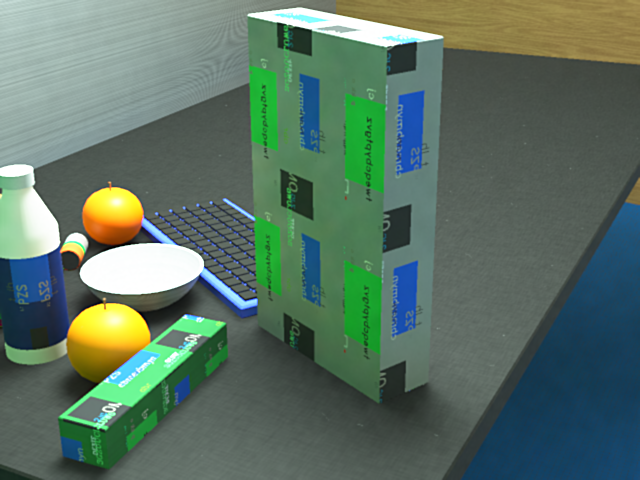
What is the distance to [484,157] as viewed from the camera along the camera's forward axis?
1461 millimetres

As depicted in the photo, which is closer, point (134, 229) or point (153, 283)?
point (153, 283)

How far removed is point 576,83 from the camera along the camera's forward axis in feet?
6.296

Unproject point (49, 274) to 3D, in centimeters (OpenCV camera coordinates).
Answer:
(-24.6, 3.1, 85.6)

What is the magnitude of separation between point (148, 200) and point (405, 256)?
1.973ft

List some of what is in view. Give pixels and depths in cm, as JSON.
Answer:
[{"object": "battery", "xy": [73, 251], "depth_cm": 106.4}, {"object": "box", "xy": [346, 192], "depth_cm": 77.6}]

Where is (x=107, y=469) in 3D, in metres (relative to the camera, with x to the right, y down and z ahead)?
(-0.164, 0.178, 0.728)

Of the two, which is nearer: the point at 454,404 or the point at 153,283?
the point at 454,404

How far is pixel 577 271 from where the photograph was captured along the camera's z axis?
42.97 inches

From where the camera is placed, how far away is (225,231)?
1136mm

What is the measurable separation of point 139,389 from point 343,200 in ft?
0.747

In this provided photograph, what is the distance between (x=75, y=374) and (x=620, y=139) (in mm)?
1035

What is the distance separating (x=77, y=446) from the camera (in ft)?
2.401

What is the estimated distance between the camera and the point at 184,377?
0.815 m

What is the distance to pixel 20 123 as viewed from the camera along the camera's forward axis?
146.5 cm

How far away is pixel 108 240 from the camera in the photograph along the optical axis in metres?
1.120

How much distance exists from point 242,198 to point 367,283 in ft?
1.772

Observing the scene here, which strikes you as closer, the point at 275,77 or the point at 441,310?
the point at 275,77
